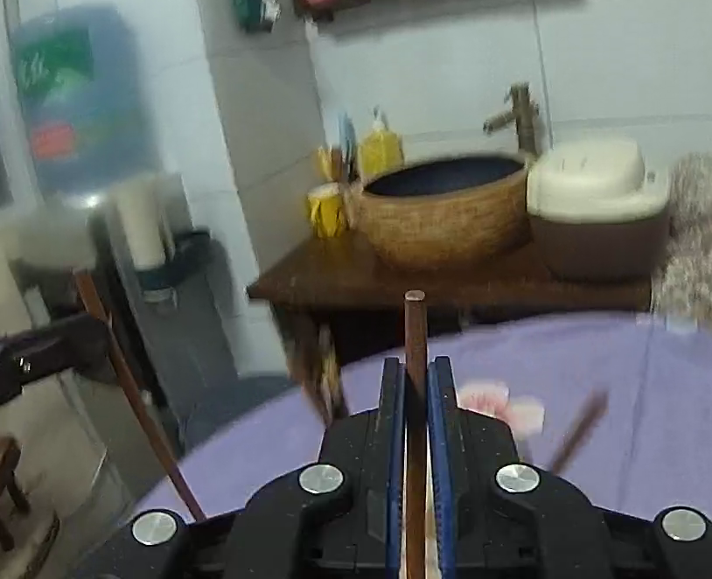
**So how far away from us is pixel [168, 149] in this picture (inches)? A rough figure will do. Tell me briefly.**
The depth of pixel [168, 149] is 45 inches.

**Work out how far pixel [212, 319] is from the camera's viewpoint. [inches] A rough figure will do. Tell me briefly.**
From where the picture was taken, pixel [212, 319] is about 50 inches away.

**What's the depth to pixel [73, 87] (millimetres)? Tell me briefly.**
The depth of pixel [73, 87] is 918 millimetres.

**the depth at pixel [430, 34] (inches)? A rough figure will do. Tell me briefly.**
Pixel [430, 34] lies at roughly 46 inches from the camera.

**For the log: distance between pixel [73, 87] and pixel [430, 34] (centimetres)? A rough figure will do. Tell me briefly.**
The distance from pixel [73, 87] to pixel [430, 34] is 82 centimetres.

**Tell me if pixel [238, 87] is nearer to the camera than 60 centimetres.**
No.

